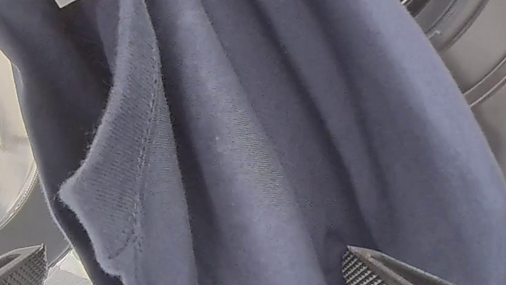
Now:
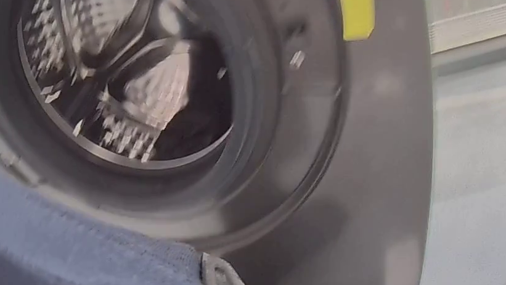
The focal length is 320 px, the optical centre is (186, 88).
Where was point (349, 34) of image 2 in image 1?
out of view
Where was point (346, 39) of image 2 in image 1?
out of view
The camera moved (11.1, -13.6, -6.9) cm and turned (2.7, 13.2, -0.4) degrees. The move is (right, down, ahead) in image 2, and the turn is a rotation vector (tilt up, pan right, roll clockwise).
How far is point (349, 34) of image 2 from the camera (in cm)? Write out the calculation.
In image 1: out of view, so can't triangulate
Depth ≈ 20.9 cm
